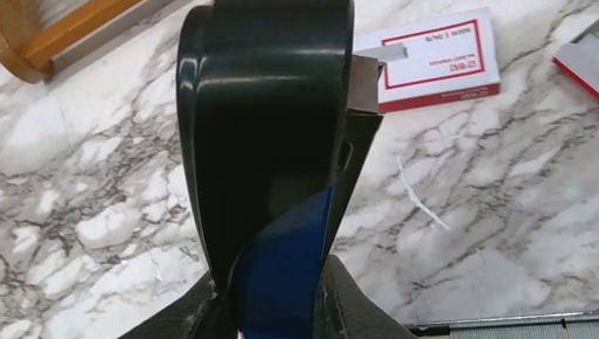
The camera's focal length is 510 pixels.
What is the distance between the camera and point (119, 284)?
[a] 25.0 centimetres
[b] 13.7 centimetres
[a]
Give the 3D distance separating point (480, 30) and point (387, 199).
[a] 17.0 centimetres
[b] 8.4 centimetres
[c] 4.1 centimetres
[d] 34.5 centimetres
[b]
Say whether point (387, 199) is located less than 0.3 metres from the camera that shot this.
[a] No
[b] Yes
[b]
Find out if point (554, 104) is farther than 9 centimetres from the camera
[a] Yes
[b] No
[a]
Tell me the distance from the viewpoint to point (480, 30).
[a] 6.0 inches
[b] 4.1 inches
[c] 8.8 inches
[c]
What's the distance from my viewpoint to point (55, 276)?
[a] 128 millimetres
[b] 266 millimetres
[b]
